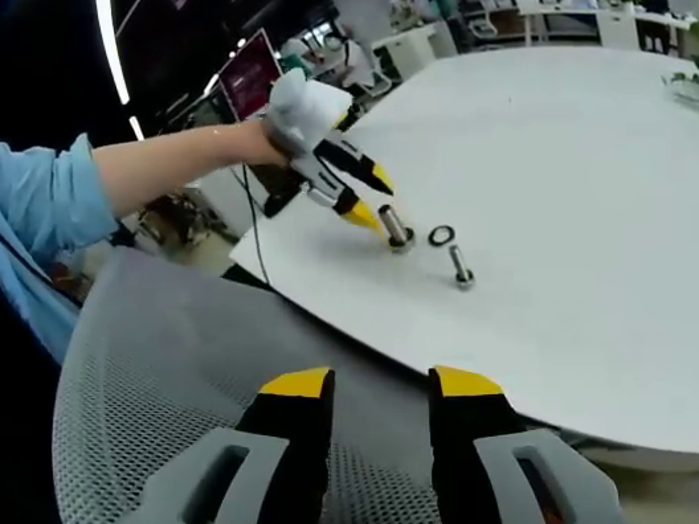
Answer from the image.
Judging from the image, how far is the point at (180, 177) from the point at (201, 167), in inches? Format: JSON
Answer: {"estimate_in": 1.2}
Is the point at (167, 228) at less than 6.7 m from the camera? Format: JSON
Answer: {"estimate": true}
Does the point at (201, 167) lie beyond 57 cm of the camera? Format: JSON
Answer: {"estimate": false}
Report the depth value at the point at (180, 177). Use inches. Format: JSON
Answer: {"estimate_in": 10.8}
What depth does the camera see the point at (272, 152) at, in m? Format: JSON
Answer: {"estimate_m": 0.288}
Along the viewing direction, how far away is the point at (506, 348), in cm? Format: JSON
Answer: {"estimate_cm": 21.8}
